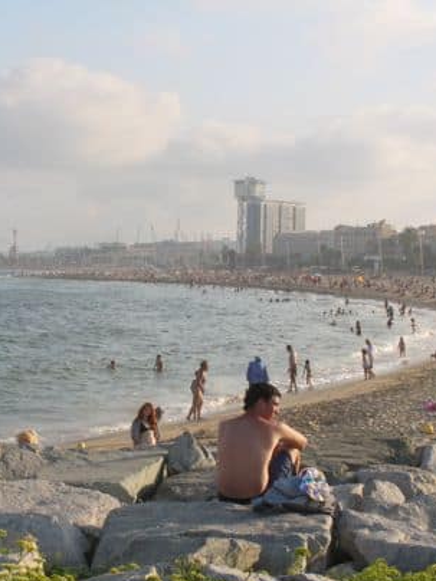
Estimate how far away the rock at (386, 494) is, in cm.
573.4
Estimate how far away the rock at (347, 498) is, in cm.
552.5
